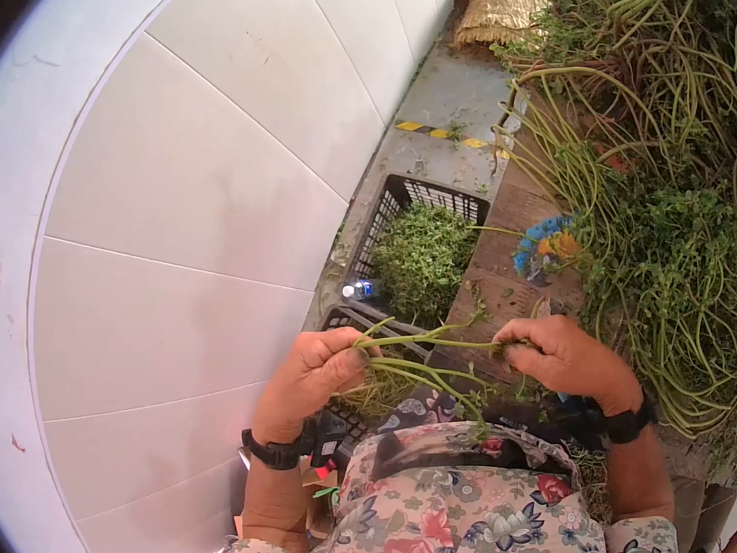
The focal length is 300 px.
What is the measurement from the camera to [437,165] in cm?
116.1

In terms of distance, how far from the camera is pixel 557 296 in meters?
0.326

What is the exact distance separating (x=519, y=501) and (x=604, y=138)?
497 mm

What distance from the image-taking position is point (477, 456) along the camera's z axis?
0.910ft

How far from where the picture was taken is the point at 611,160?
1.029 feet

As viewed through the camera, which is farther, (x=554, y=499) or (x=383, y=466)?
(x=383, y=466)

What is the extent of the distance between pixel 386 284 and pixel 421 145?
0.627 m

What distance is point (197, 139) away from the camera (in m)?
0.534

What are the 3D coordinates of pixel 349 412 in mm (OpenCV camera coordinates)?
(-86, 544, 1133)

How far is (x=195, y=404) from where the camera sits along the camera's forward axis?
841 mm

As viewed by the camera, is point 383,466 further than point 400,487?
Yes

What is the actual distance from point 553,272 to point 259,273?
2.591 ft

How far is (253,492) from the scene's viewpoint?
0.242 m

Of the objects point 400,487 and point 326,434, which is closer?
point 400,487

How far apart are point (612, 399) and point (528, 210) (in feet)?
0.850

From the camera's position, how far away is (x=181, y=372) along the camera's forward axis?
733mm

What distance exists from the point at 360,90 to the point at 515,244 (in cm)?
90.6

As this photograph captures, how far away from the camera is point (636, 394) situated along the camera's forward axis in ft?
0.545

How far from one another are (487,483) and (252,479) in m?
0.237

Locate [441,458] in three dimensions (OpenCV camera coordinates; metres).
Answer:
(0.076, 0.200, 0.282)

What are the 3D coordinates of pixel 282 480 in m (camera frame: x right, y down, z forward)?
(-0.093, 0.204, 0.249)
